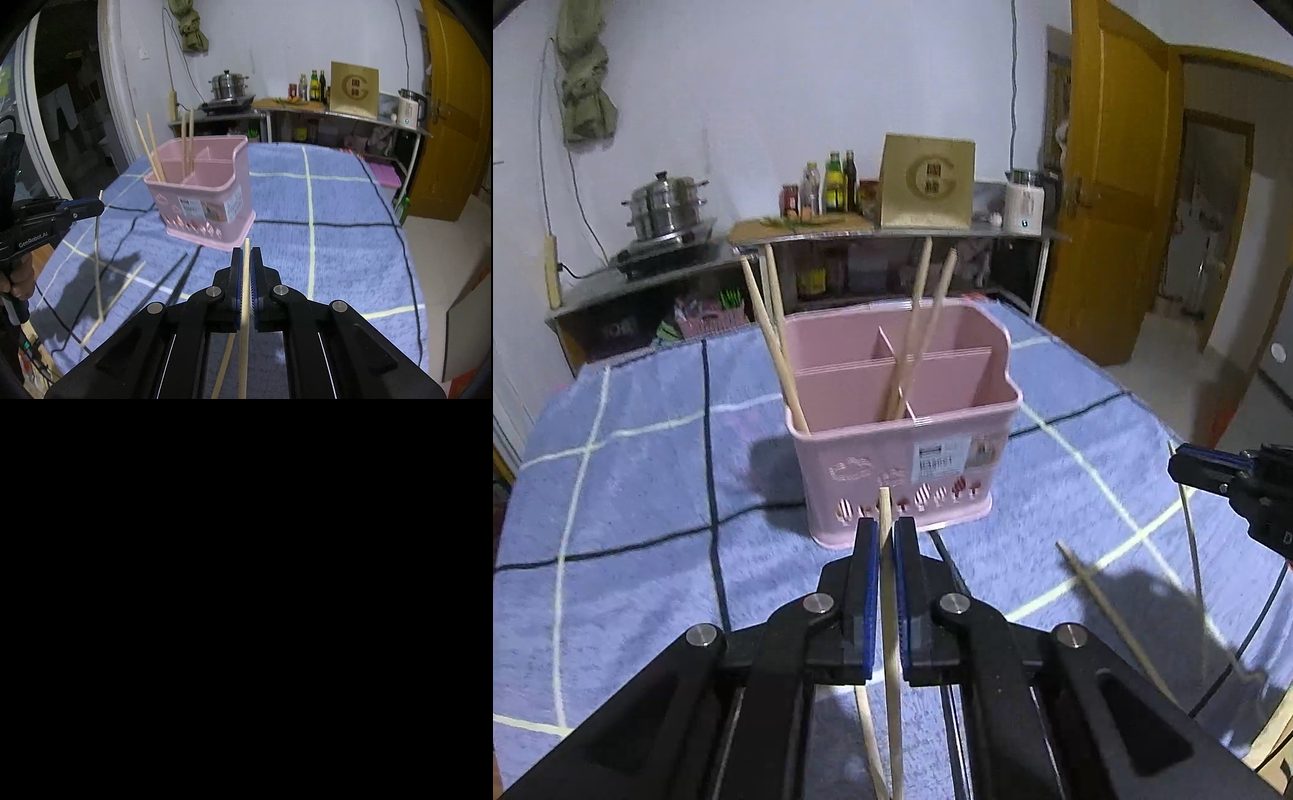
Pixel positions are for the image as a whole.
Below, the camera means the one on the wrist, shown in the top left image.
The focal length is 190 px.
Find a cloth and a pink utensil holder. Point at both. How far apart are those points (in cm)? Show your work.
Cloth: at (133, 306), depth ~ 20.8 cm
Pink utensil holder: at (200, 190), depth ~ 21.9 cm
Offset in the image plane ~ 19.2 cm
Depth offset = 21.9 - 20.8 = 1.1 cm
Distance = sqrt(offset in the image plane**2 + depth offset**2) = sqrt(19.2**2 + 1.1**2) = 19.2 cm
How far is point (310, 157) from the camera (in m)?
0.48
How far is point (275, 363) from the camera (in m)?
0.14
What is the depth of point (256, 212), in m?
0.34
